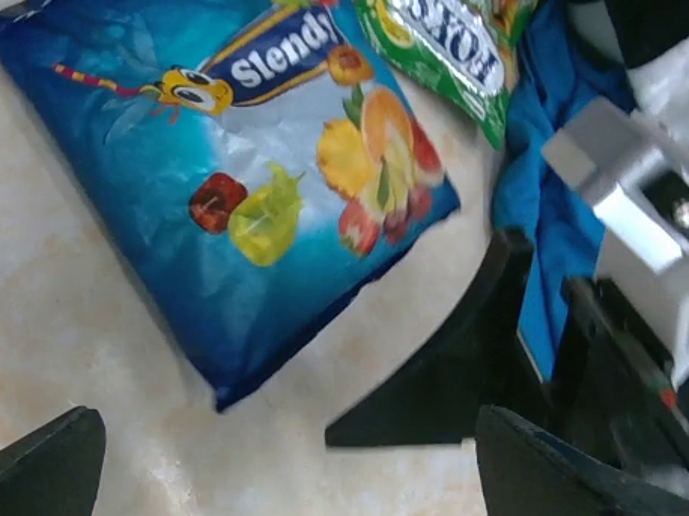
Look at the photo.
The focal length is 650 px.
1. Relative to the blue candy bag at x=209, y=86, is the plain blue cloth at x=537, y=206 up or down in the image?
down
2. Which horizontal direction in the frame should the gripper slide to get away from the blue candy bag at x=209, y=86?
right
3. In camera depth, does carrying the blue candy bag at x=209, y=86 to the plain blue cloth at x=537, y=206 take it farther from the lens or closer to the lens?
farther
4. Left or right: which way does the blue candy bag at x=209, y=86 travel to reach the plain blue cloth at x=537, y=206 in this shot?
right
